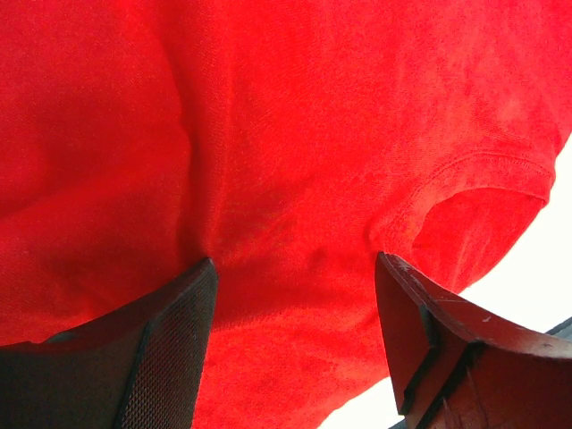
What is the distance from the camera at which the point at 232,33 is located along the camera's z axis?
12.9 cm

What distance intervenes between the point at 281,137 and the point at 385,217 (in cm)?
7.3

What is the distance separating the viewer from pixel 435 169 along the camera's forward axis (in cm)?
20.2

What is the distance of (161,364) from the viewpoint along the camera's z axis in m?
0.09

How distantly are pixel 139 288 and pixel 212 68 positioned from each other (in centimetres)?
8.0

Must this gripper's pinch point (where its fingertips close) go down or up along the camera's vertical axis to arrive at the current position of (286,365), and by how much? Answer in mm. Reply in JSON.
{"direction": "down", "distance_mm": 53}

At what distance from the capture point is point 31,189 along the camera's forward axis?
0.378ft

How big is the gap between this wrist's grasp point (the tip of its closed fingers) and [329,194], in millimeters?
38

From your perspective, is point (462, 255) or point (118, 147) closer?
point (118, 147)

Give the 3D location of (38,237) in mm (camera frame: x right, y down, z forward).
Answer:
(-74, 7, 117)

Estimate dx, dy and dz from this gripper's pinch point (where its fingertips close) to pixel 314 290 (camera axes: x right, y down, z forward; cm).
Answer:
(0.8, 1.6, 2.8)

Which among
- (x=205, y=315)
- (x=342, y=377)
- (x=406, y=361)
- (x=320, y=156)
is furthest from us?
(x=342, y=377)

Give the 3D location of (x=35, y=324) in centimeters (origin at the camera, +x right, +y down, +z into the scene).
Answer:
(-8.0, 3.5, 12.5)

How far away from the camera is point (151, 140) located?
0.13 meters

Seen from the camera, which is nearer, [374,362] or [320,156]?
[320,156]

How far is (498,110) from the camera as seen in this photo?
0.21m

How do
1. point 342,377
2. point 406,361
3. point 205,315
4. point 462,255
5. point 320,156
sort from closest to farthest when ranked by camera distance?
point 406,361 < point 205,315 < point 320,156 < point 342,377 < point 462,255

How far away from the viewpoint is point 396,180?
189 mm

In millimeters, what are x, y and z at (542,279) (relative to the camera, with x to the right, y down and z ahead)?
(243, 61, 355)

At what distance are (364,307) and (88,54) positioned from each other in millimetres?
157

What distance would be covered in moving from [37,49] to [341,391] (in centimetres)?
19.5

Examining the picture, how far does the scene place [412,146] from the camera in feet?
0.62

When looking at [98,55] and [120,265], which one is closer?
[98,55]

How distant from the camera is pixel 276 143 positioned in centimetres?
15.1

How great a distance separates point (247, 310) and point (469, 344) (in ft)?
0.36

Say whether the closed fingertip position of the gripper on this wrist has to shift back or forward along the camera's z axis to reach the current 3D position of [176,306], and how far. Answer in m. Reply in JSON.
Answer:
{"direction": "back", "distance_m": 0.048}

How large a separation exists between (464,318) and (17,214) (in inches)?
4.89
